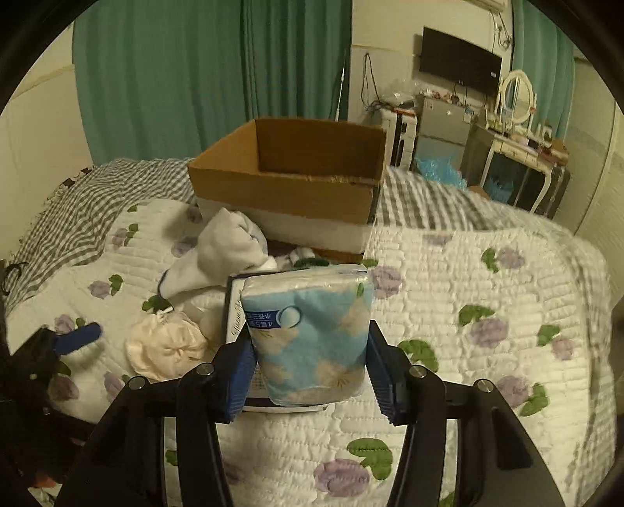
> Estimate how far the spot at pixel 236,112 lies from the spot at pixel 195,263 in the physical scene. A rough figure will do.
1.96 m
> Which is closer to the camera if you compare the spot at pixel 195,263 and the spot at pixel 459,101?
the spot at pixel 195,263
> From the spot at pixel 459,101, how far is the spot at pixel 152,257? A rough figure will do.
1.96 m
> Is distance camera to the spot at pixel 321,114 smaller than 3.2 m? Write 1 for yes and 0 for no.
1
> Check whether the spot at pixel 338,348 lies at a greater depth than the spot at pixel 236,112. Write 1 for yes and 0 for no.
0
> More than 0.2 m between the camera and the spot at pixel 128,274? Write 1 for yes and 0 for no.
1
